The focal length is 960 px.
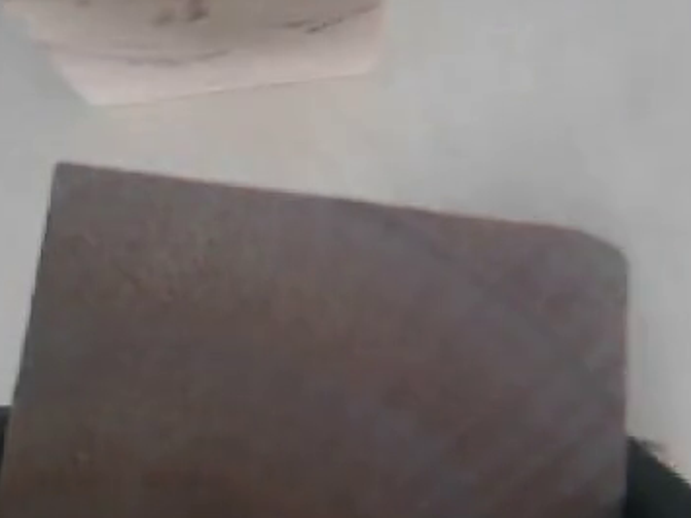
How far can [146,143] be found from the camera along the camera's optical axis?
0.846 ft

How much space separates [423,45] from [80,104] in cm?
9.5

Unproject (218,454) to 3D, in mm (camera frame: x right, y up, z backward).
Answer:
(-12, -18, -88)

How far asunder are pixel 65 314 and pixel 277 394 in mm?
21

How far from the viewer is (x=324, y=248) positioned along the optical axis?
9.2cm

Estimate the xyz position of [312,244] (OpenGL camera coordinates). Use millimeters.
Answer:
(-3, 1, -92)

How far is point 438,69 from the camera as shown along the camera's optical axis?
10.27 inches

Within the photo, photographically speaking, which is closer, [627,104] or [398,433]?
[398,433]

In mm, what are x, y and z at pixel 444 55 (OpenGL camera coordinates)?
(27, 55, -261)

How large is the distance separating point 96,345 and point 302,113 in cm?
17.8

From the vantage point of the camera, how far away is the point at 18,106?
0.846ft

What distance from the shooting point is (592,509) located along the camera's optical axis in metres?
0.09

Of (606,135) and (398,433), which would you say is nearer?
(398,433)

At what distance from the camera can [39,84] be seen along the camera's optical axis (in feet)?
0.85

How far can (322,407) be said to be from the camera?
9.0 centimetres

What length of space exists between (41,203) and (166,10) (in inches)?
3.13

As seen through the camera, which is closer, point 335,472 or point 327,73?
point 335,472

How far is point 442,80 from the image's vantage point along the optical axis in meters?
0.26

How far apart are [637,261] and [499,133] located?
1.91 inches

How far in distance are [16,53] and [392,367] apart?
20.5cm

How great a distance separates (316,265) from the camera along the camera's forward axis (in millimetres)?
92
